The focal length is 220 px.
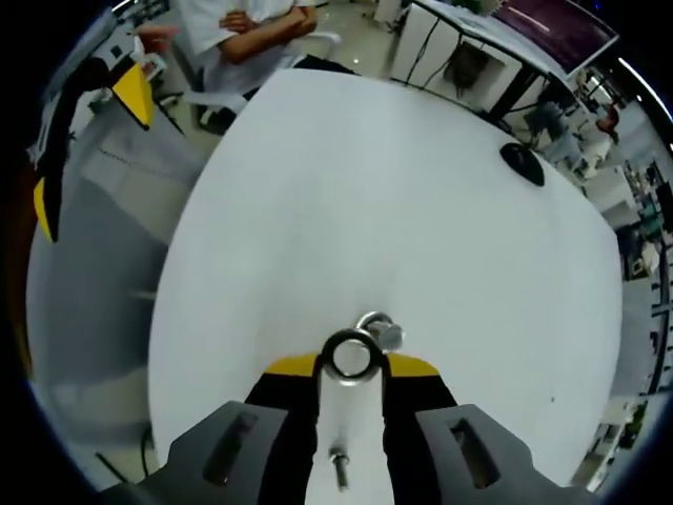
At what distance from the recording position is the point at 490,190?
10.13 inches

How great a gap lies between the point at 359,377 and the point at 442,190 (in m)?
0.226

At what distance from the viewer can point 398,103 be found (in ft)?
0.927

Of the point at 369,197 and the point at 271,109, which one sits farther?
the point at 271,109

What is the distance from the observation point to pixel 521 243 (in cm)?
24.3

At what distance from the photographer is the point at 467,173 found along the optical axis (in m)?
0.259

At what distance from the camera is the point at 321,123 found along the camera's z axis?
25.5cm

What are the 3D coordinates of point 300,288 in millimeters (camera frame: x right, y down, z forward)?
(-42, 32, 202)

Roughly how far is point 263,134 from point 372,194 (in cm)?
16.4

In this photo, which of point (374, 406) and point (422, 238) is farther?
point (422, 238)

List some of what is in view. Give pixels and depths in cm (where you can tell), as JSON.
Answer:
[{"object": "large washer", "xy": [348, 355], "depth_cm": 19.1}, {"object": "seated person", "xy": [252, 32]}]

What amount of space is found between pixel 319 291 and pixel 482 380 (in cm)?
21.6

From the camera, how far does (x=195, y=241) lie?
202 millimetres

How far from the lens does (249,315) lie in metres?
0.191

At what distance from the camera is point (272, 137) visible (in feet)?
0.799

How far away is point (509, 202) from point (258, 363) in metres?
0.379

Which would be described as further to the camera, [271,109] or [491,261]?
[271,109]

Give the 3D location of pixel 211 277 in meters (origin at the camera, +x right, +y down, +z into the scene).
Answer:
(-0.136, 0.023, 0.195)
